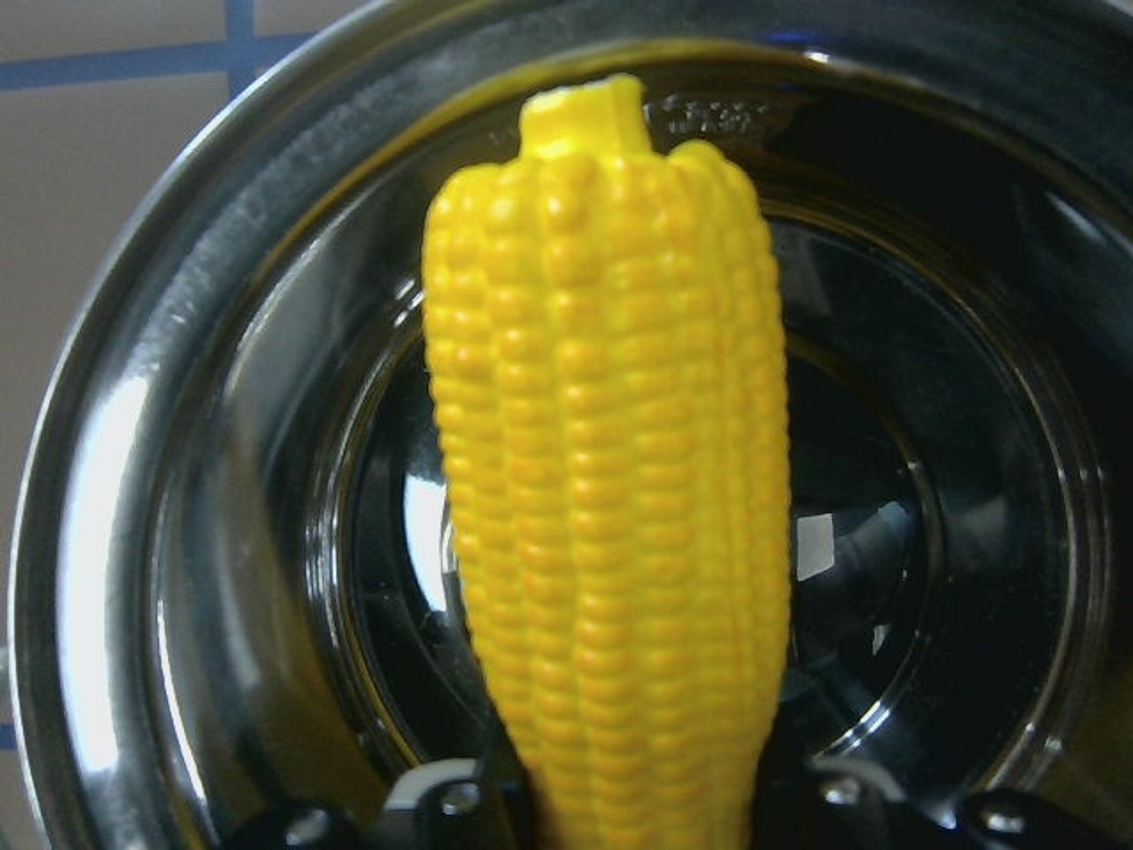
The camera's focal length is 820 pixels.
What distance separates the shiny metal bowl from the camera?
Roughly 183 mm.
